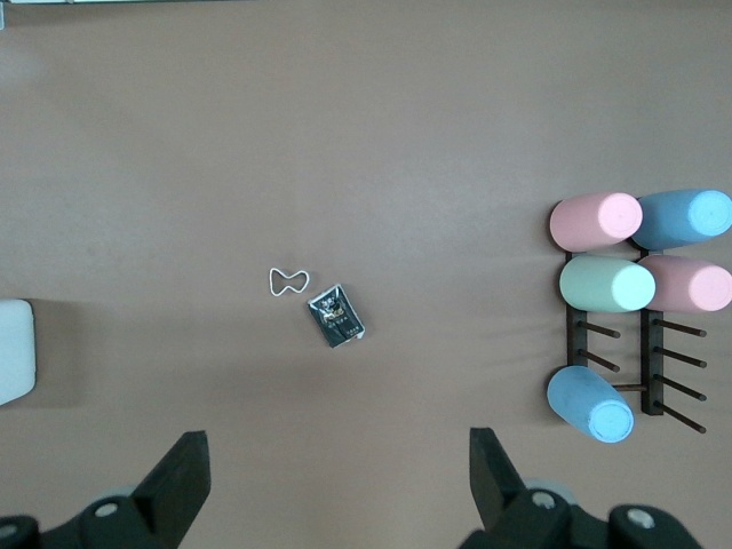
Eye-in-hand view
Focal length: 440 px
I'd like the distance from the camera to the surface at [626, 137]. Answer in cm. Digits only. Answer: 61.3
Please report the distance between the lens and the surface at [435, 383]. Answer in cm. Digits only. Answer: 63.8
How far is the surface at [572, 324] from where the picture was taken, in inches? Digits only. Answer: 24.5
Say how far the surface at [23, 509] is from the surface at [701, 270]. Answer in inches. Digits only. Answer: 38.8
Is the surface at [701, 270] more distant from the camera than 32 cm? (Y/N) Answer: Y
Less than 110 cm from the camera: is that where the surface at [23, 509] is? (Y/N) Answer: Y
